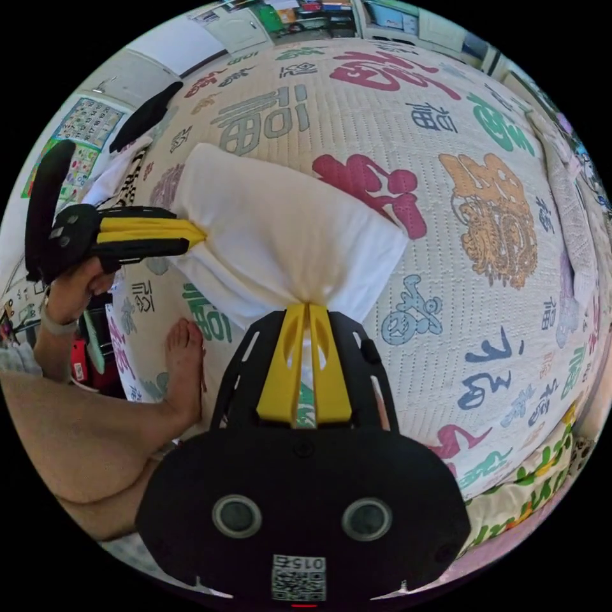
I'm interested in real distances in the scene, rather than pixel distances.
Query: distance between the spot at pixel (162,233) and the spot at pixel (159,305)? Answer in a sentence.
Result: Taking depth into account, the spot at pixel (162,233) and the spot at pixel (159,305) are 17.5 centimeters apart.
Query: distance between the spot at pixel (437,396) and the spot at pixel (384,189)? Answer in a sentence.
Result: Taking depth into account, the spot at pixel (437,396) and the spot at pixel (384,189) are 23.4 centimeters apart.
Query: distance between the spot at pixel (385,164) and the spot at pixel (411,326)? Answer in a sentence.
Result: Taking depth into account, the spot at pixel (385,164) and the spot at pixel (411,326) are 17.1 centimeters apart.
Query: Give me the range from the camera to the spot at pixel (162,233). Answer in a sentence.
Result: From the lens, the spot at pixel (162,233) is about 13.2 centimeters away.
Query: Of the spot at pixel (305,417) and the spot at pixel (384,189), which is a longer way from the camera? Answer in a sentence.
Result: Of the spot at pixel (305,417) and the spot at pixel (384,189), the camera is farther from the spot at pixel (305,417).
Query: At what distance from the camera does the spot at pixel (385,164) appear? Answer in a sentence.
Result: In camera coordinates, the spot at pixel (385,164) has a depth of 14.0 centimeters.
